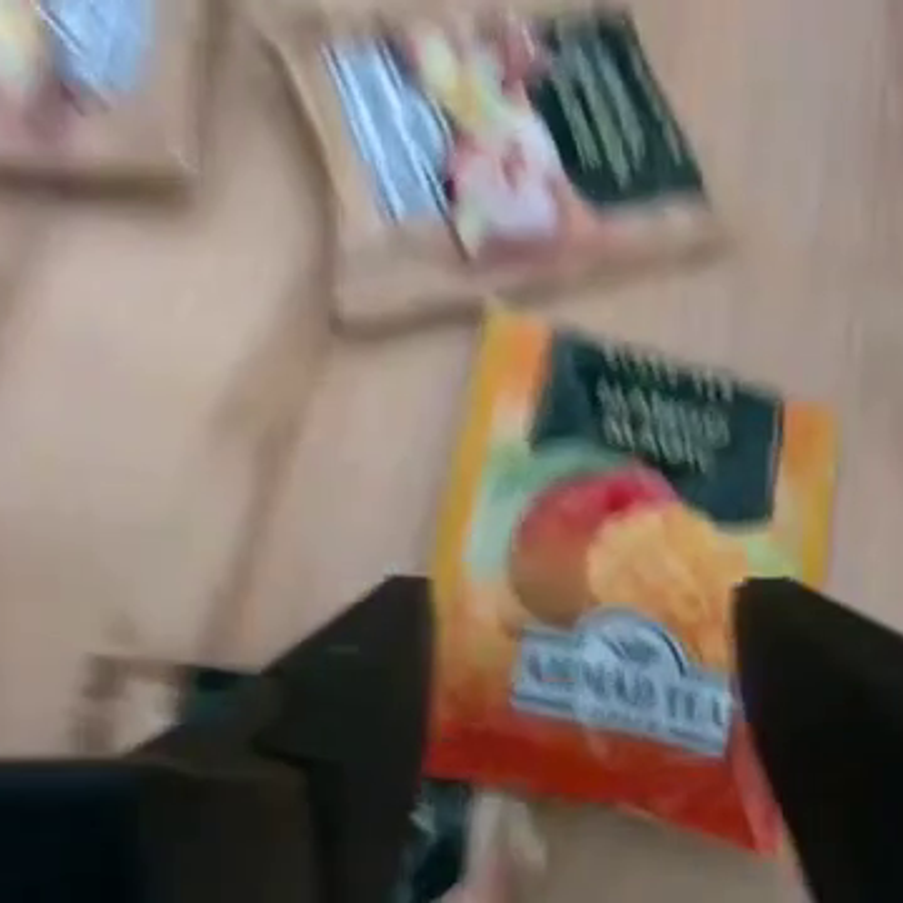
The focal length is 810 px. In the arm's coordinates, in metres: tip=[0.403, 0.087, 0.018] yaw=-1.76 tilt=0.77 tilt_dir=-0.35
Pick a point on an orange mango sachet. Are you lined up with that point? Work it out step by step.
Orange mango sachet: at (633, 610)
Going straight down, the gripper lands at: (562, 617)
Gap right in the image ~ 0.011 m
Gap up in the image ~ 0.001 m
Image right, in the arm's axes = (cos(yaw), sin(yaw)) = (cos(-1.76), sin(-1.76)) = (-0.188, -0.982)
Image up, in the arm's axes = (-sin(yaw), cos(yaw)) = (0.982, -0.188)
Move = gap right * image right + gap up * image up = 0.011 * (-0.188, -0.982) + 0.001 * (0.982, -0.188) = (-0.001, -0.011) m
New position = tip + move = (0.403, 0.087) + (-0.001, -0.011) = (0.402, 0.076) m
Distance to move = sqrt((-0.001)**2 + (-0.011)**2) = 0.011 m
Lined up (within 0.02 m)? 0.011 < 0.02, so yes
